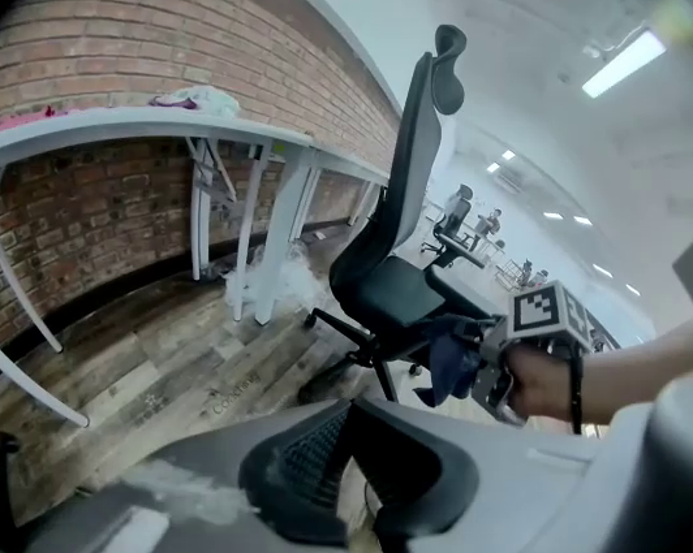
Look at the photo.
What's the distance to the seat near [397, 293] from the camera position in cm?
58.6 centimeters

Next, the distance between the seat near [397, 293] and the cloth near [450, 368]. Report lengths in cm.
34.7 centimeters

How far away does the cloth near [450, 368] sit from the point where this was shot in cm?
24.9 centimeters

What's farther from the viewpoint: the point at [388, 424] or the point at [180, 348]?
the point at [180, 348]

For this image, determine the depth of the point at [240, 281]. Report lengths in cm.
67.8 centimeters

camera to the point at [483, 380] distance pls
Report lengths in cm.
18.5 centimeters

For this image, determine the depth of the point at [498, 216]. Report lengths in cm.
406.9 centimeters

